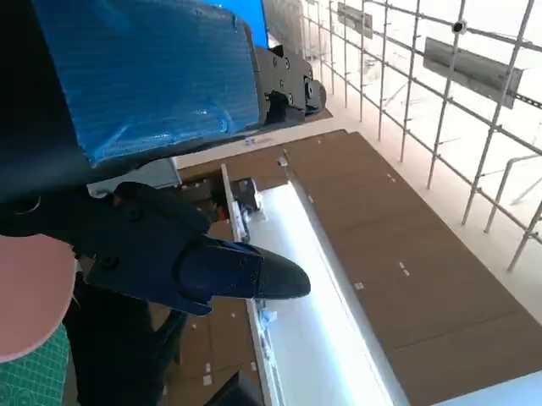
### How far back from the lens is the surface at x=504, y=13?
Roughly 2291 mm.

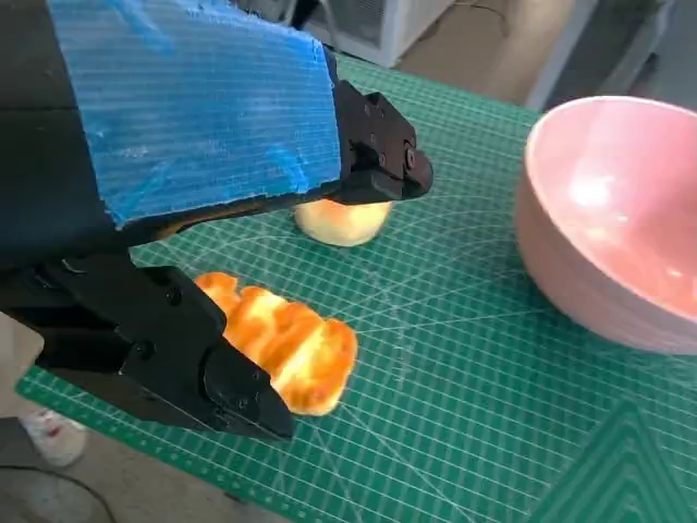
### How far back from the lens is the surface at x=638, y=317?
Roughly 221 mm.

